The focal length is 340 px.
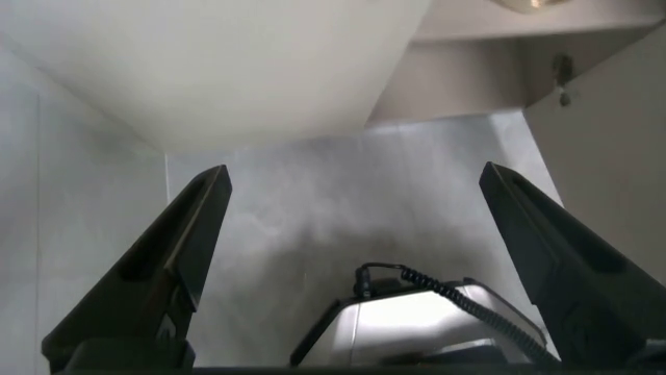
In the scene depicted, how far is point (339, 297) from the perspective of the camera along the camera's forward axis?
0.763 meters

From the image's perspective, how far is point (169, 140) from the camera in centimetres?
57.8

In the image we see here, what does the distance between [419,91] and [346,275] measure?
44.7 cm

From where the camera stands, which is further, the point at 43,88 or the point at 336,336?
the point at 336,336

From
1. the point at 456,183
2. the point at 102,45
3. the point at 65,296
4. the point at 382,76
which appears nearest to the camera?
the point at 102,45

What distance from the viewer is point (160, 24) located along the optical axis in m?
0.296

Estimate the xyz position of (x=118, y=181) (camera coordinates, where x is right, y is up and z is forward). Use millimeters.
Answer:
(-337, 17, 532)

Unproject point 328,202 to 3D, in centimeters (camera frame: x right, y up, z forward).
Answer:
(-1.0, -2.3, 79.7)

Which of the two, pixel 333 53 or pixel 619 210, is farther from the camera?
pixel 619 210

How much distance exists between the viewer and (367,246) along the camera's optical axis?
2.598 feet

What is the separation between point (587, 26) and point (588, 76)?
0.178m

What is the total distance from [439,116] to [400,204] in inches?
8.77

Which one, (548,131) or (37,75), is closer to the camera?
(37,75)

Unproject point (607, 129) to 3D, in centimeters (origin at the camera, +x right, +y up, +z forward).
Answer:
(49.6, 11.4, 60.8)

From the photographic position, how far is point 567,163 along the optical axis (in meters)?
0.703

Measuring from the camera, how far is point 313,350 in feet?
1.690

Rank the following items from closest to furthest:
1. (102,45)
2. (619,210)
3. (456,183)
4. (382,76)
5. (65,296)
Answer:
(102,45) → (65,296) → (382,76) → (619,210) → (456,183)

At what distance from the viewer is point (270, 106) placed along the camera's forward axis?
50.5cm

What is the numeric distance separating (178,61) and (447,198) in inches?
26.61

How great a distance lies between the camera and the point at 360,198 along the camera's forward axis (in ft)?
2.658

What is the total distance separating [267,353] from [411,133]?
2.009 ft

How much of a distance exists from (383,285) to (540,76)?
0.563m

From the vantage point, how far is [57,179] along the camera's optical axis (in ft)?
1.279
